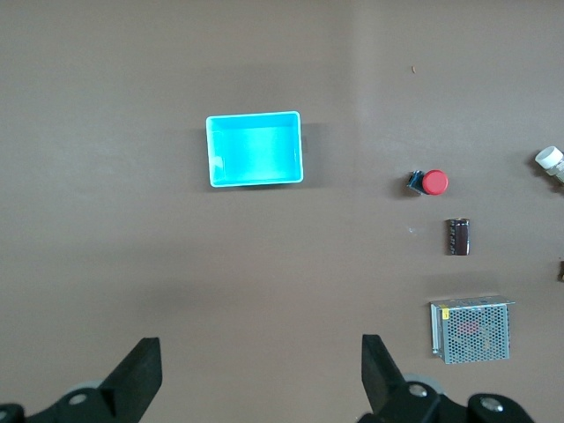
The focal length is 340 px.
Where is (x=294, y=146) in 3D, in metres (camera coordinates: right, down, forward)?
(0.017, -0.118, 0.588)

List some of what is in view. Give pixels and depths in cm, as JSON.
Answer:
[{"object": "red button", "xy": [431, 183], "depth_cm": 51.5}, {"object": "cyan box", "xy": [254, 149], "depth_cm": 59.2}]

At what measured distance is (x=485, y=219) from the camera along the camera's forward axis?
59.3 centimetres

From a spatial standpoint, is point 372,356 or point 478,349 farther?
point 478,349

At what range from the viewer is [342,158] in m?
0.590

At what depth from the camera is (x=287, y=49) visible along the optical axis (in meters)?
0.578

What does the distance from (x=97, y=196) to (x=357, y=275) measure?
0.482 meters

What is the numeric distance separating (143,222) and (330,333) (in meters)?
0.390

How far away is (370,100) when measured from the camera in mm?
582

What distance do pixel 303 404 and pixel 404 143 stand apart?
1.654 feet

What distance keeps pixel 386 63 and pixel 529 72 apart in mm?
241

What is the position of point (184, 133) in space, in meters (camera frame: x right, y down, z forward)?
(-0.174, -0.142, 0.592)

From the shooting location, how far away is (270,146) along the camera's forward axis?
0.591 meters

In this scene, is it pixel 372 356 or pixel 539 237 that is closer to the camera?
pixel 372 356

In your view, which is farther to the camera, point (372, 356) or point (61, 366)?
point (61, 366)

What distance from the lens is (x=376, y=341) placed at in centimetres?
14.1

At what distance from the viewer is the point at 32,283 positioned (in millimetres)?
617

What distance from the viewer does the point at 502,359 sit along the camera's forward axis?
0.577 m
